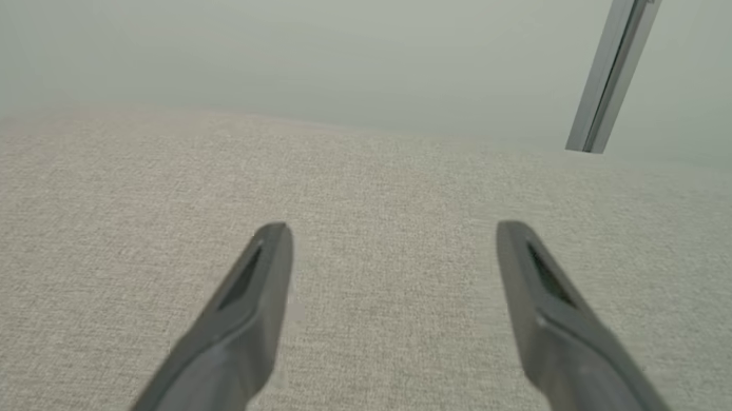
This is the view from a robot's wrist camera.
Is it the case that point <480, 189> lies farther from the camera than point <133, 60>? Return a boolean.

False

How far away does point <514, 108> sit from the point where this was shot?

0.712m

distance point <371, 209> and point <480, 189>

0.085m

Hey, which is nearer the camera, point <562, 345> or point <441, 111>?

Point <562, 345>

Is point <303, 344> more than 0.1m from where the picture was taken? Return a boolean.

True

Tell me the distance between the camera and point <371, 209>.

0.339m

